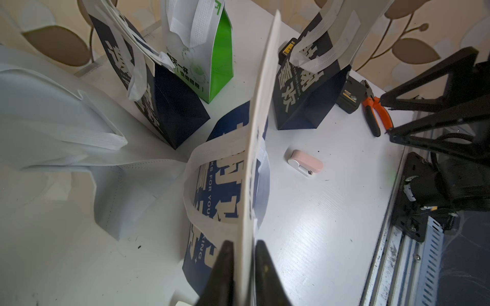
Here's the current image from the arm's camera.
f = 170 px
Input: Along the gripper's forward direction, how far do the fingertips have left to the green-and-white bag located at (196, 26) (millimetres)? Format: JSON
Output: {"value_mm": 260}
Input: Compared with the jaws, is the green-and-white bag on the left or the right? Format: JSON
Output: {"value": "left"}
